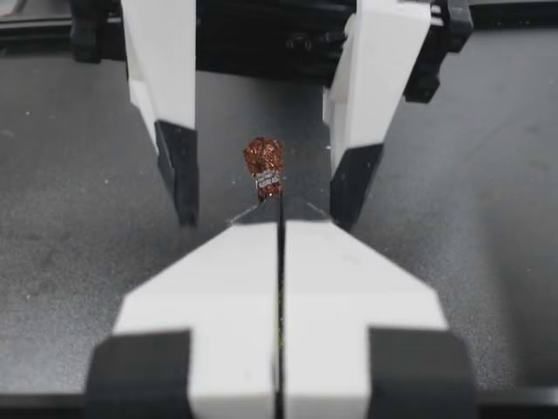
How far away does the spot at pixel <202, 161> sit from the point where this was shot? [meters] 0.457
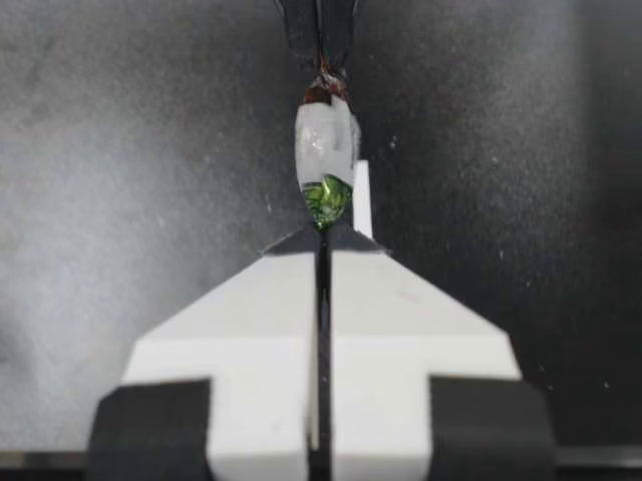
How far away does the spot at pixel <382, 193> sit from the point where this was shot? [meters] 0.349
